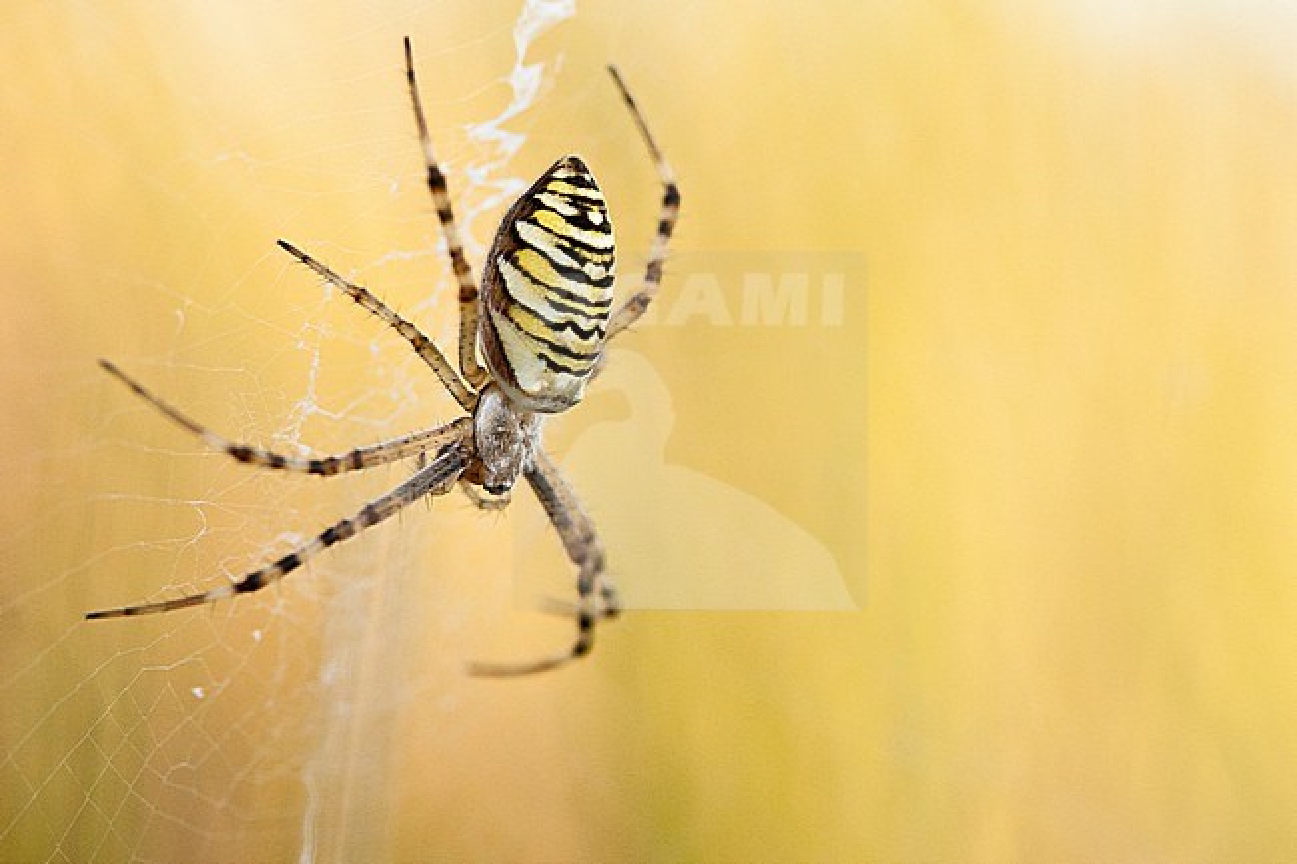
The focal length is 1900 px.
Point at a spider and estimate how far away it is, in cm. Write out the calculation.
Pixel: (493, 392)
Endpoints: (182, 607), (655, 140)
Size in the image = √((655 - 182)² + (607 - 140)²) = 665 px
Real size ≈ 3.6 cm
Depth = focal length · real size / size in the image = 1900 · 3.6 / 665 = 10.3 cm
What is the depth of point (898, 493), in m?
0.129
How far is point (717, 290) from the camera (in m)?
0.132
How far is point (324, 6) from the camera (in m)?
0.117
